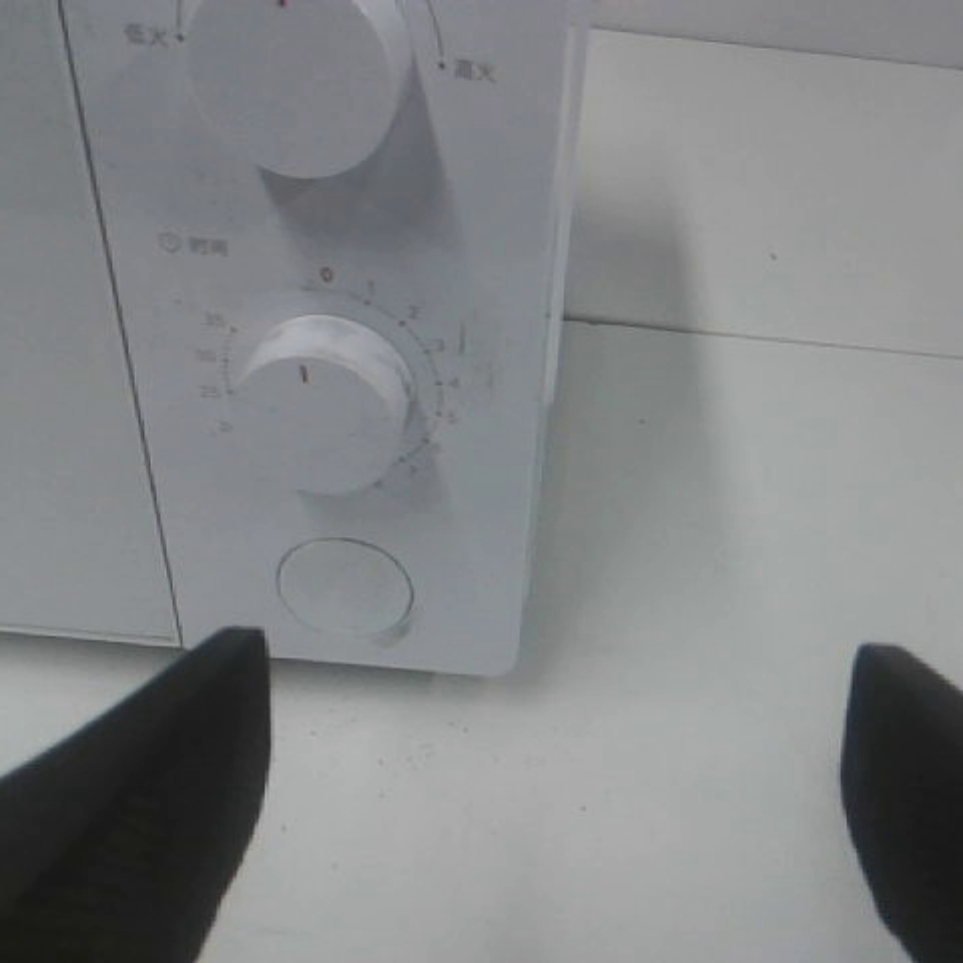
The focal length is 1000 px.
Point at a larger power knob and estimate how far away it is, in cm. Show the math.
Location: (299, 81)
Opposite edges: (193, 89), (404, 89)
Size in pixels = 404 - 193 = 211 px
Real size ≈ 3.7 cm
Distance = focal length · real size / size in pixels = 1000 · 3.7 / 211 = 17.5 cm
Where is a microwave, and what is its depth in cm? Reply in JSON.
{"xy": [245, 239], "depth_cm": 20.8}
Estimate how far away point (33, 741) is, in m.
0.265
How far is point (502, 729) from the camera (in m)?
0.285
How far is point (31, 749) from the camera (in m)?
0.263
